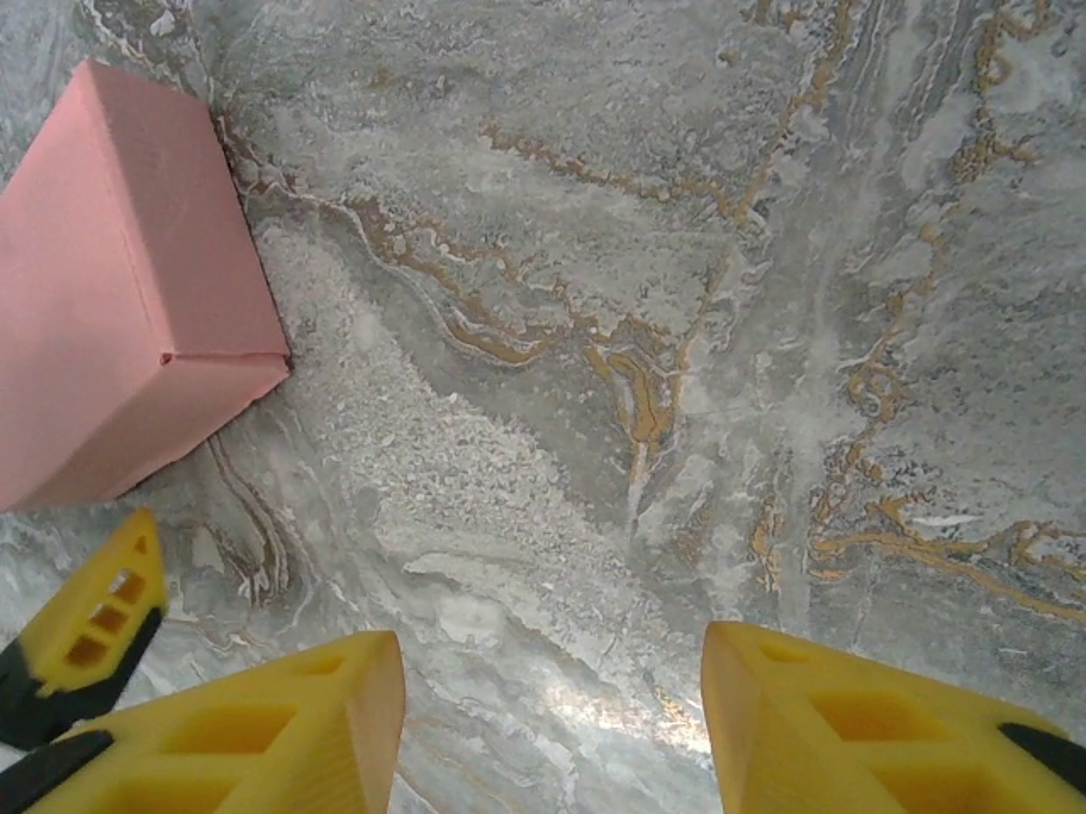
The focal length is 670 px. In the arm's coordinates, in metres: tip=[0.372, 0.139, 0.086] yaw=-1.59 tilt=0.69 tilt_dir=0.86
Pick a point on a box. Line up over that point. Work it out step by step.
Box: at (119, 289)
Going straight down, the gripper lands at: (714, 553)
Offset right in the image ~ -0.165 m
Offset up in the image ~ 0.073 m
Image right, in the arm's axes = (cos(yaw), sin(yaw)) = (cos(-1.59), sin(-1.59)) = (-0.019, -1.000)
Image up, in the arm's axes = (-sin(yaw), cos(yaw)) = (1.000, -0.019)
Move = offset right * image right + offset up * image up = -0.165 * (-0.019, -1.000) + 0.073 * (1.000, -0.019) = (0.076, 0.164) m
New position = tip + move = (0.372, 0.139) + (0.076, 0.164) = (0.448, 0.303) m
Distance to move = sqrt(0.076**2 + 0.164**2) = 0.181 m
Lined up before moving (within 0.02 m)? 0.181 >= 0.02, so no
